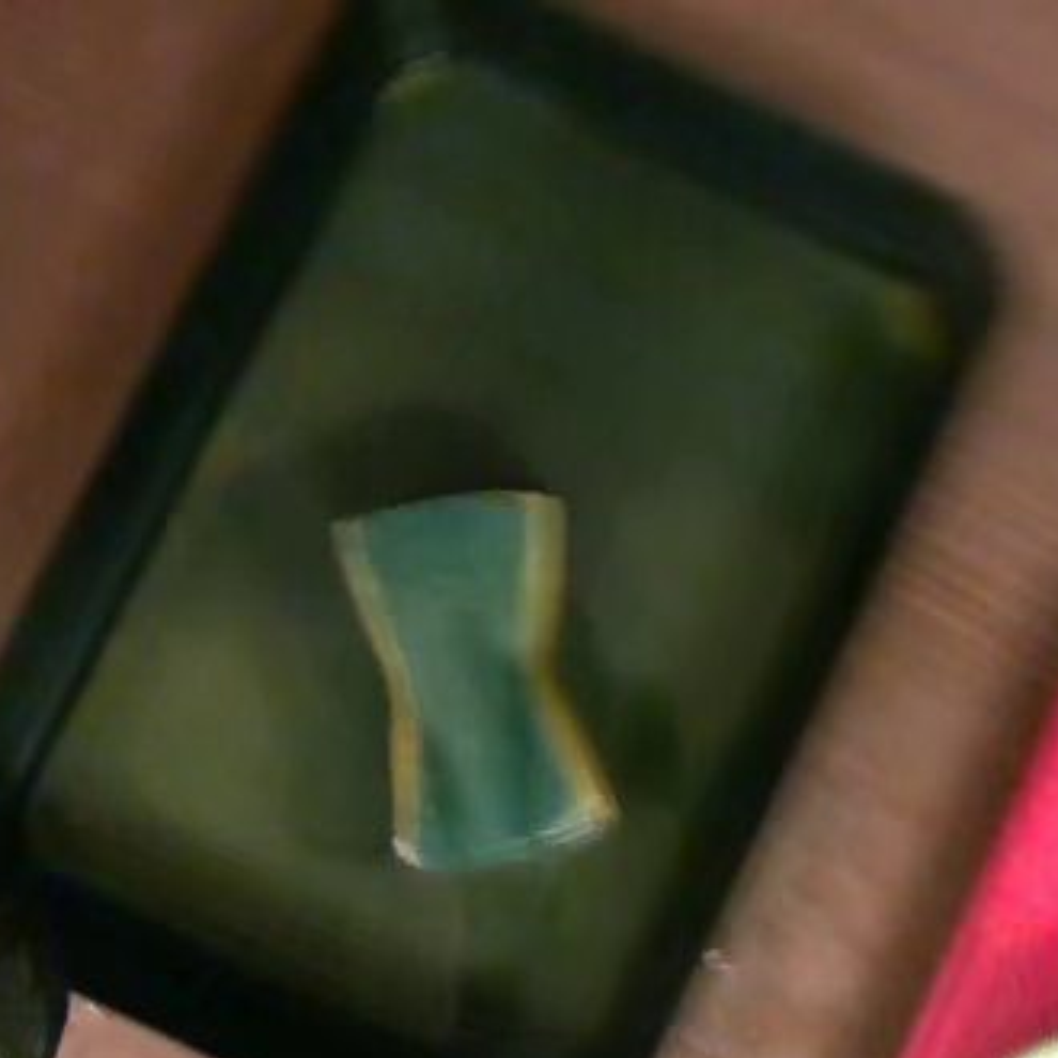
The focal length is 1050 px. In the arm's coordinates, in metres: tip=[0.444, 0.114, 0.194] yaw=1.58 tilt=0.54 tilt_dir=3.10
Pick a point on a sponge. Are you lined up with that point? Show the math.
Sponge: at (453, 559)
Spot straight below the gripper: (556, 768)
Error right in the picture: about -0.027 m
Error up in the picture: about 0.052 m
Picture right, in the arm's axes = (cos(yaw), sin(yaw)) = (cos(1.58), sin(1.58)) = (-0.009, 1.000)
Picture up, in the arm's axes = (-sin(yaw), cos(yaw)) = (-1.000, -0.009)
Move = error right * picture right + error up * picture up = -0.027 * (-0.009, 1.000) + 0.052 * (-1.000, -0.009) = (-0.052, -0.027) m
Goal = tip + move = (0.444, 0.114) + (-0.052, -0.027) = (0.392, 0.087) m
Length of the move = sqrt((-0.052)^2 + (-0.027)^2) = 0.059 m
Lined up (within 0.02 m)? 0.059 >= 0.02, so no
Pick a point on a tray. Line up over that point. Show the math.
Tray: at (565, 290)
Spot straight below the gripper: (556, 768)
Error right in the picture: about 0.002 m
Error up in the picture: about 0.133 m
Picture right, in the arm's axes = (cos(yaw), sin(yaw)) = (cos(1.58), sin(1.58)) = (-0.009, 1.000)
Picture up, in the arm's axes = (-sin(yaw), cos(yaw)) = (-1.000, -0.009)
Move = error right * picture right + error up * picture up = 0.002 * (-0.009, 1.000) + 0.133 * (-1.000, -0.009) = (-0.133, 0.001) m
Goal = tip + move = (0.444, 0.114) + (-0.133, 0.001) = (0.311, 0.115) m
Length of the move = sqrt((-0.133)^2 + 0.001^2) = 0.133 m
Lined up before moving (within 0.02 m)? 0.133 >= 0.02, so no
